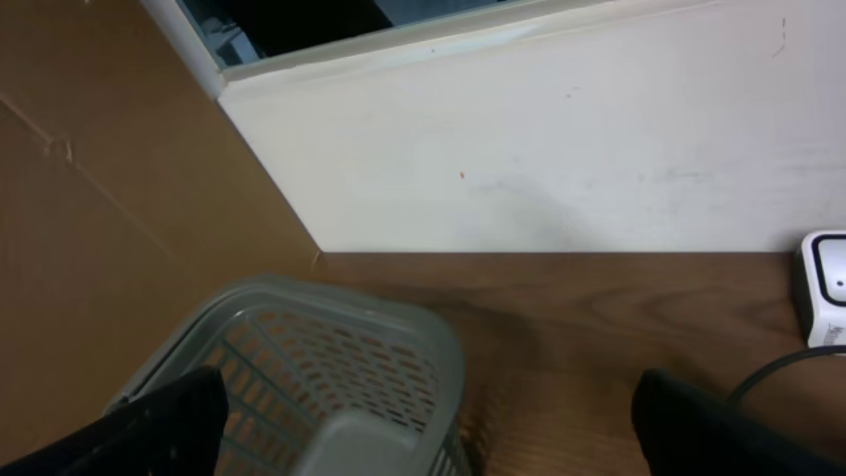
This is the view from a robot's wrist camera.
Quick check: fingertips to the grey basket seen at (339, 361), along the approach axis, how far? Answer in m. 0.298 m
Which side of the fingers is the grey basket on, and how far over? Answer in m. 0.097 m to the left
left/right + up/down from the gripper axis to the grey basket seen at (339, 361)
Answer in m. 0.097 m to the left; 0.261 m down
